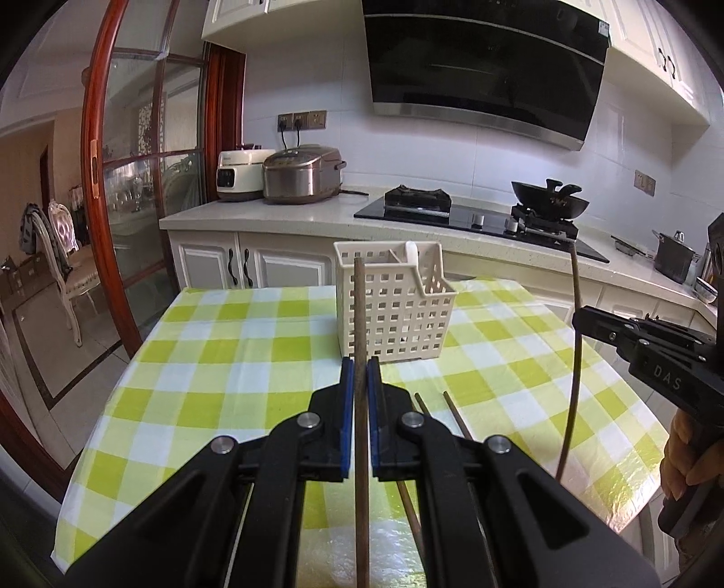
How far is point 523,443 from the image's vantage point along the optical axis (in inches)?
9.75

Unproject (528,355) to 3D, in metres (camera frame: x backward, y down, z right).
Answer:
(-0.388, 0.094, 0.271)

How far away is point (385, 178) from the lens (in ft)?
3.807

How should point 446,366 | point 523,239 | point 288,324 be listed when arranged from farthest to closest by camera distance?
1. point 523,239
2. point 288,324
3. point 446,366

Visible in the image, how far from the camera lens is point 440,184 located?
1113mm

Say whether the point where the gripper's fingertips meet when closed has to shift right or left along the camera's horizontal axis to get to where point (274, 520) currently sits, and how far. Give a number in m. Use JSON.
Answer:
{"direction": "left", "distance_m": 0.016}

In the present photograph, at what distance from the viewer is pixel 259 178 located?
1006 millimetres

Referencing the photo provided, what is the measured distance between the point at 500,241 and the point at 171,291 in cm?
140.3

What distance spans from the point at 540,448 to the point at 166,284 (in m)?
1.473

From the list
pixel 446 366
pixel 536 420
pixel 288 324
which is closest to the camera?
pixel 536 420

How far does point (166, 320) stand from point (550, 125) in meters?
1.363

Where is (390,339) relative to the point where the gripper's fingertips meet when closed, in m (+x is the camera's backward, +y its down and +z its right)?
(-0.223, 0.019, 0.038)

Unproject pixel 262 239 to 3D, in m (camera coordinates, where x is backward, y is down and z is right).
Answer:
(-0.787, -0.176, -0.295)

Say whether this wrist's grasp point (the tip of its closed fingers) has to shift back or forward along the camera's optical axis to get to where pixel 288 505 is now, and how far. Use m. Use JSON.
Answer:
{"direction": "back", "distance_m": 0.088}

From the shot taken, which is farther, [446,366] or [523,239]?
[523,239]

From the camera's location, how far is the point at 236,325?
434mm

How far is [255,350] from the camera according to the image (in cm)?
38.2

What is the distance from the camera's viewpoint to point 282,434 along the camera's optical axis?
67 mm

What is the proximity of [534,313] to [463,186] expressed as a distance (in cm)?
78.2

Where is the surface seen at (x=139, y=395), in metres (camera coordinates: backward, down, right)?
(-0.272, 0.132, -0.300)

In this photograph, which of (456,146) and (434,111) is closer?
(434,111)

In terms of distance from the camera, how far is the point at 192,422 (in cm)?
25.6

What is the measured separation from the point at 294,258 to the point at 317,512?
2.287 feet

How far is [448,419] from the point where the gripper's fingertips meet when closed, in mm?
213

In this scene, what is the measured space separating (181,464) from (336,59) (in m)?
1.456

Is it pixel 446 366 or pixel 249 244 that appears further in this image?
pixel 249 244

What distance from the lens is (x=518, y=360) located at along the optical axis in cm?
37.8
